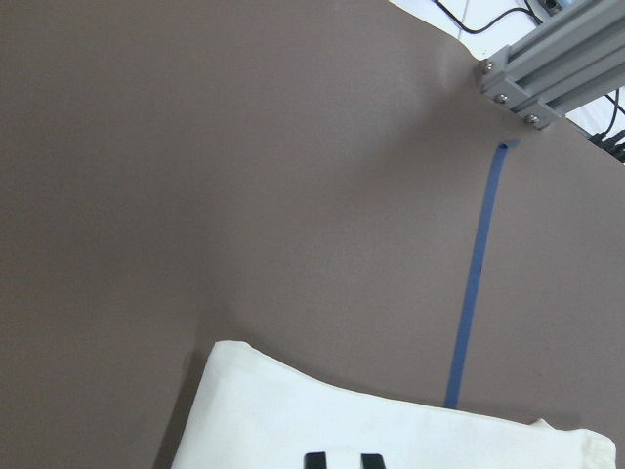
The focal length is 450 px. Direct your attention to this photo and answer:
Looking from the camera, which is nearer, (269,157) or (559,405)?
(269,157)

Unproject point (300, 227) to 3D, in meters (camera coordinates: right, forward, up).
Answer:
(-0.007, 0.263, 0.006)

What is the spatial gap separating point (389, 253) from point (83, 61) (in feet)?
0.657

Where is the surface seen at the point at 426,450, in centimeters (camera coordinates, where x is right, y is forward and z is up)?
(6.7, 26.9, -12.7)

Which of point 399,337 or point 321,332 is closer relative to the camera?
point 321,332

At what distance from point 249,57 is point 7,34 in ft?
0.402

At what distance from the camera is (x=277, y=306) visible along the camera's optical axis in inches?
9.77

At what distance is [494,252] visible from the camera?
0.324 metres

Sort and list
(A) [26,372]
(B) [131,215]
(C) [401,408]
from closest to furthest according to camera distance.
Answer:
(A) [26,372]
(B) [131,215]
(C) [401,408]

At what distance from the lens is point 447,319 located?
0.295 metres

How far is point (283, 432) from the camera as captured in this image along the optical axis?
9.27 inches

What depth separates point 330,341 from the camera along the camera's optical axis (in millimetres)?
257

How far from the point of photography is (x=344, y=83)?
0.297 m

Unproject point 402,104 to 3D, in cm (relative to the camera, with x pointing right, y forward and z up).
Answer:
(6.2, 31.5, 9.2)

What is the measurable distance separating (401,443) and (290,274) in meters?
0.118

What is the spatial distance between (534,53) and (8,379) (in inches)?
13.82

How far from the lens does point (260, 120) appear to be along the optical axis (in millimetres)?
266

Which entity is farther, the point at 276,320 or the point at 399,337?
the point at 399,337

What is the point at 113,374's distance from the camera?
20.8cm

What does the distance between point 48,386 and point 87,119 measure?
12.7 cm

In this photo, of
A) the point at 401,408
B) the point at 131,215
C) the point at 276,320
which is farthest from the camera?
the point at 401,408

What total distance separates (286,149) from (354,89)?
70 mm

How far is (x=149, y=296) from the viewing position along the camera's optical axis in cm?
22.2
